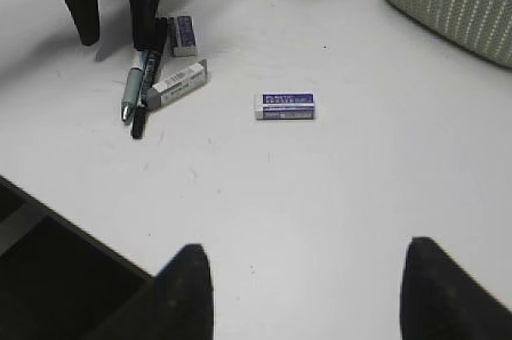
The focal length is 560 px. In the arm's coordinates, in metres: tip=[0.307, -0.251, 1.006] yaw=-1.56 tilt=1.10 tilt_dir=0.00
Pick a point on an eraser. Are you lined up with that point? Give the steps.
Eraser: pixel (271, 106)
Going straight down, the gripper lands: below the picture
Gap right in the picture ≈ -0.018 m
Gap up in the picture ≈ 0.260 m
Picture right, in the arm's axes = (cos(yaw), sin(yaw)) = (cos(-1.56), sin(-1.56)) = (0.011, -1.000)
Picture up, in the arm's axes = (-sin(yaw), cos(yaw)) = (1.000, 0.011)
Move = gap right × picture right + gap up × picture up = -0.018 × (0.011, -1.000) + 0.260 × (1.000, 0.011) = (0.260, 0.021) m
Goal = tip + move = (0.307, -0.251) + (0.260, 0.021) = (0.567, -0.230) m
Length of the move = √(0.260² + 0.021²) = 0.261 m
Lined up (within 0.02 m)? 0.261 ≥ 0.02, so no
